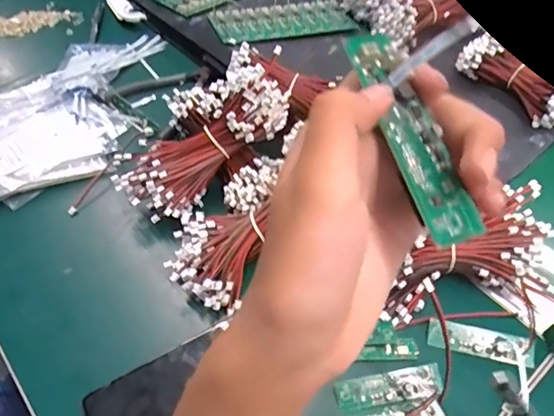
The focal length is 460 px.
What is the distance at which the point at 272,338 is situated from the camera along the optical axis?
0.478 ft

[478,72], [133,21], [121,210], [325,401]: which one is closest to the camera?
[325,401]

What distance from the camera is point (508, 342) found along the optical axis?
1.238 feet

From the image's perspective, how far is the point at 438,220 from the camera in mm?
158

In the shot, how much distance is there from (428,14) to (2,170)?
56.4cm

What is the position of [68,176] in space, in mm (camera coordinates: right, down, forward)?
(-216, -32, 479)

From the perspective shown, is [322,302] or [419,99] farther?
[419,99]

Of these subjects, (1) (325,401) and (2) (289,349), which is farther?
(1) (325,401)

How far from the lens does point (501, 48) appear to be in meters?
0.57

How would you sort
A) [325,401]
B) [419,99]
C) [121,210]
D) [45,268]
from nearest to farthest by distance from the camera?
[419,99]
[325,401]
[45,268]
[121,210]

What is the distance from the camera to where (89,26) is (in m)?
0.66

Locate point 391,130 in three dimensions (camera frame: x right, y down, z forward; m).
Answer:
(0.041, -0.028, 0.165)

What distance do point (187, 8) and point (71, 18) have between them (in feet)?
0.57

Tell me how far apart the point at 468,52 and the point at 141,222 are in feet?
1.45

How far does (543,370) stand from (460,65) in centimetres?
37.9

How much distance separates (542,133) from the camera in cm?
53.5

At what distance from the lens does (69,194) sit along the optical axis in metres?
0.47

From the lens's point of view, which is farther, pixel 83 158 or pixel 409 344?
pixel 83 158

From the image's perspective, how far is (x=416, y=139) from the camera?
0.548 ft

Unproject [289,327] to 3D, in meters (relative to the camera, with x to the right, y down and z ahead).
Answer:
(0.004, 0.037, 0.143)

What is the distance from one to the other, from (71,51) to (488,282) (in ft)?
1.86

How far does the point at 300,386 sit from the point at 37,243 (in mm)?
357

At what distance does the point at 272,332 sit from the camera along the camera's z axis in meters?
0.14
